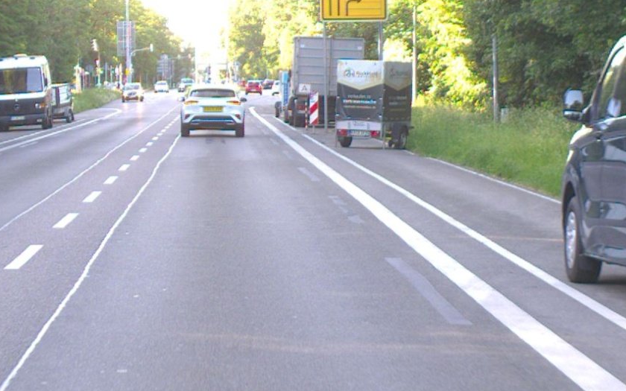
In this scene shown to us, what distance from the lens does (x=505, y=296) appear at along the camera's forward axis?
61.9ft

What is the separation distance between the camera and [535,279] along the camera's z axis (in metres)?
20.5

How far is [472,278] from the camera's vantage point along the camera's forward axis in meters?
20.7

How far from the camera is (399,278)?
799 inches
